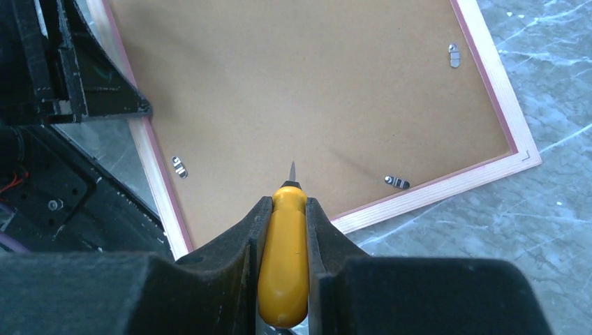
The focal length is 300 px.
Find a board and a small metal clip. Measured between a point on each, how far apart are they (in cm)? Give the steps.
Board: at (315, 83), depth ≈ 28.1 cm
Small metal clip: at (453, 48), depth ≈ 27.4 cm
Difference across the image ≈ 12.9 cm
Depth difference = 28.1 - 27.4 = 0.7 cm
Straight-line distance = √(difference across the image² + depth difference²) = √(12.9² + 0.7²) = 12.9 cm
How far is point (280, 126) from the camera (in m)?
0.284
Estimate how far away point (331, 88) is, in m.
0.280
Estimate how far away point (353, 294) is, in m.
0.031
